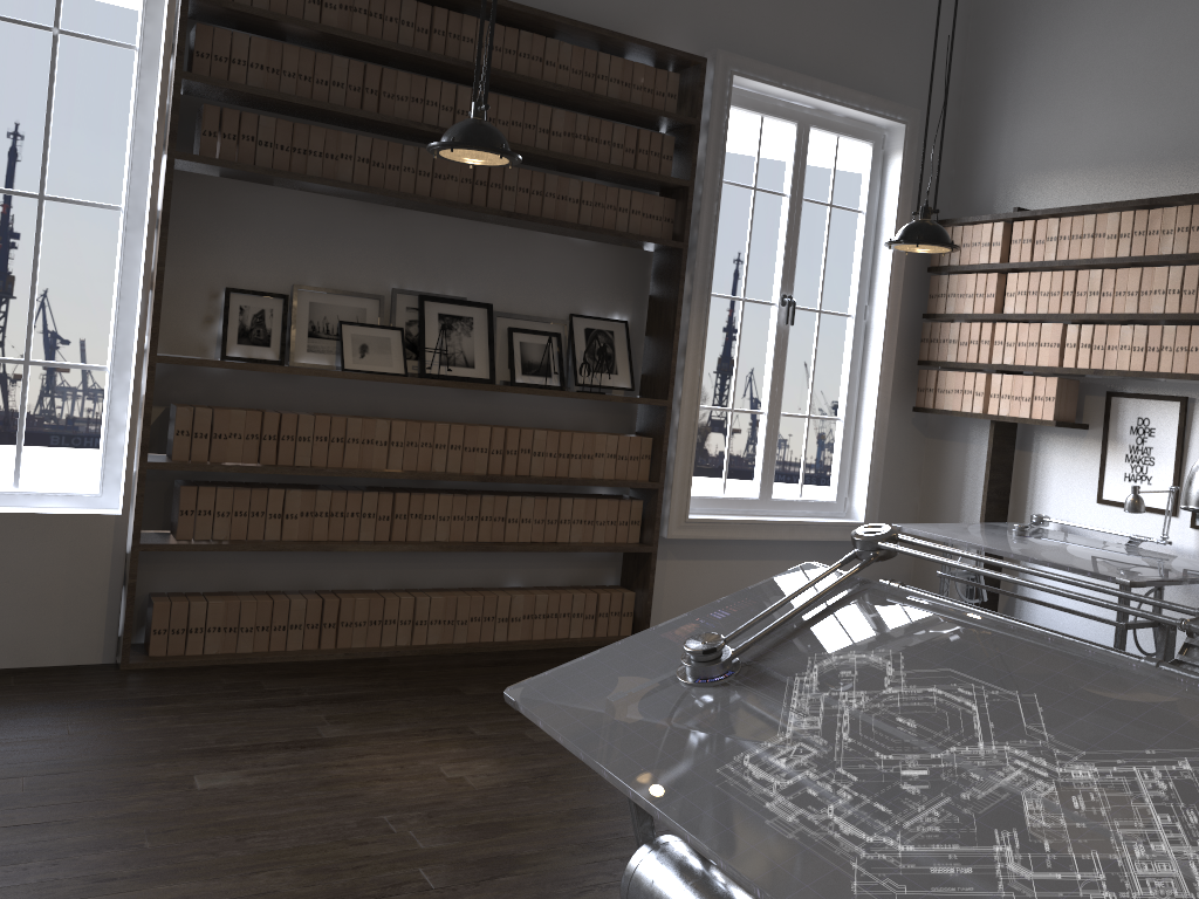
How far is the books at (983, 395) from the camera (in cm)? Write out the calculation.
Edge pixels: (984, 372), (979, 413)
True size: about 22.8 cm
Size in pixels = sqrt((984 - 979)^2 + (413 - 372)^2) = 41 px
Focal length: about 1040 px
Depth = focal length * true size / size in pixels = 1040 * 22.8 / 41 = 578.3 cm
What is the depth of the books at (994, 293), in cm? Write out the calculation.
Edge pixels: (997, 272), (992, 313)
True size: about 22.7 cm
Size in pixels = sqrt((997 - 992)^2 + (313 - 272)^2) = 41 px
Depth = focal length * true size / size in pixels = 1040 * 22.7 / 41 = 575.8 cm
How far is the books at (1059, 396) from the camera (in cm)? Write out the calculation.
Edge pixels: (1063, 377), (1058, 421)
True size: about 22.8 cm
Size in pixels = sqrt((1063 - 1058)^2 + (421 - 377)^2) = 44 px
Depth = focal length * true size / size in pixels = 1040 * 22.8 / 44 = 538.9 cm
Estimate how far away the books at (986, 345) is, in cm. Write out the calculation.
Edge pixels: (988, 322), (983, 363)
True size: about 23.1 cm
Size in pixels = sqrt((988 - 983)^2 + (363 - 322)^2) = 41 px
Depth = focal length * true size / size in pixels = 1040 * 23.1 / 41 = 586.0 cm
